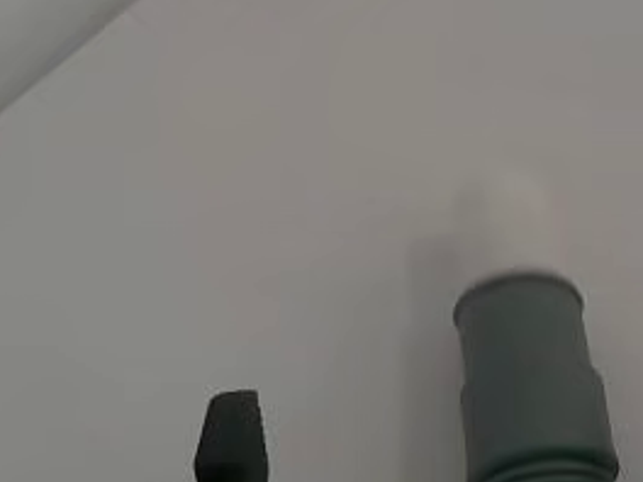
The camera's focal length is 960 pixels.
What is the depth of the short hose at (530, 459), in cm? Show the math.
True size: about 2.3 cm
Edges: (467, 470), (612, 446)
Size in the image = sqrt((612 - 467)^2 + (470 - 446)^2) = 147 px
Distance = focal length * true size / size in the image = 960 * 2.3 / 147 = 15.0 cm
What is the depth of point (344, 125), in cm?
20.7
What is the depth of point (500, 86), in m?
0.217
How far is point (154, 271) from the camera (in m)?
0.184
